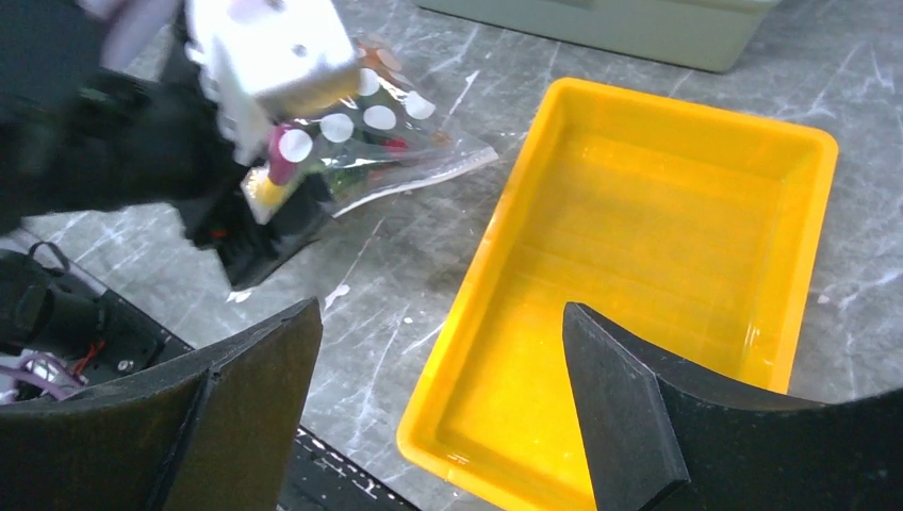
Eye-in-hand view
- How much more forward travel do the fingers need to be level with the yellow tray located at (656, 223)? Answer in a sentence.
- Measured along the approach axis, the fingertips are short of the yellow tray located at (656, 223) by 0.225 meters.
- Can you confirm the yellow tray located at (656, 223) lies to the right of the end effector? Return a boolean.
- true
